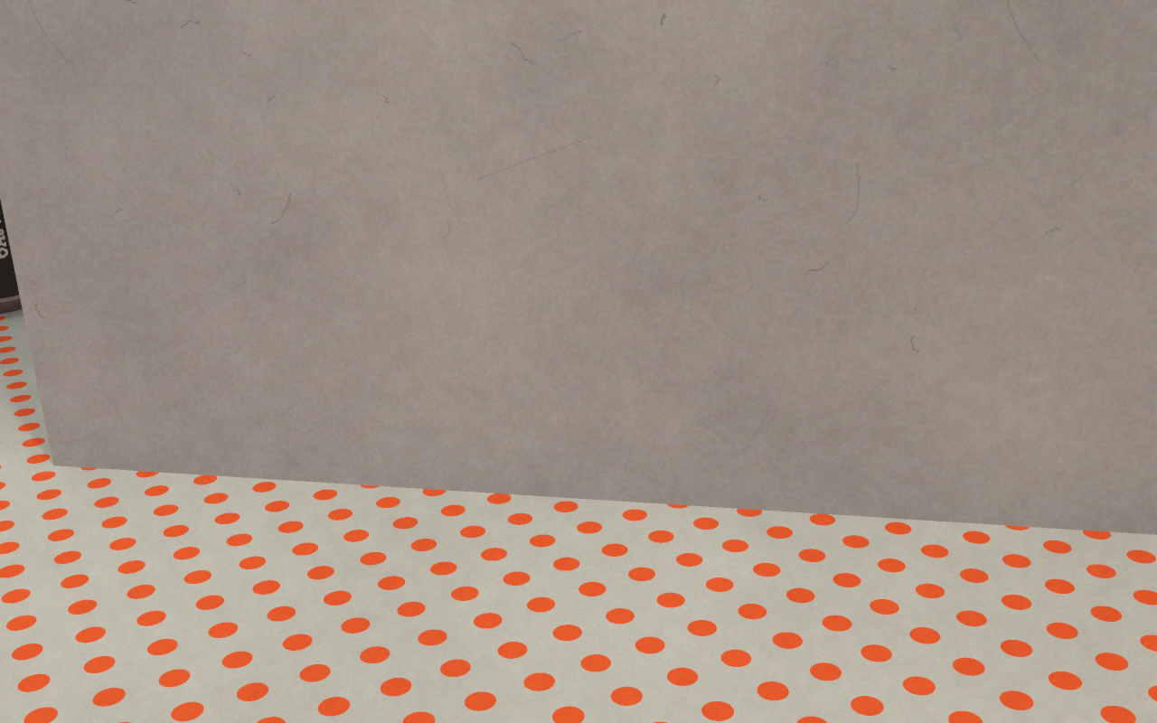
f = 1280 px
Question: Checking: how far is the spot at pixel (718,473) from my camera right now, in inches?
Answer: Roughly 8.3 inches.

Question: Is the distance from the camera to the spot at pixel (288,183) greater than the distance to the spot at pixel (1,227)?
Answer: Nope.

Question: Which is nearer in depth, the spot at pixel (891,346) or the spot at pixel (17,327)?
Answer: The spot at pixel (891,346) is closest.

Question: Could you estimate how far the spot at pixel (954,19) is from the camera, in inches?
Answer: 7.0 inches, roughly.

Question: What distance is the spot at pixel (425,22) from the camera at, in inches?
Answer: About 7.6 inches.

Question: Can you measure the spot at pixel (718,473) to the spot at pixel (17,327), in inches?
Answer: I'd say 7.4 inches.

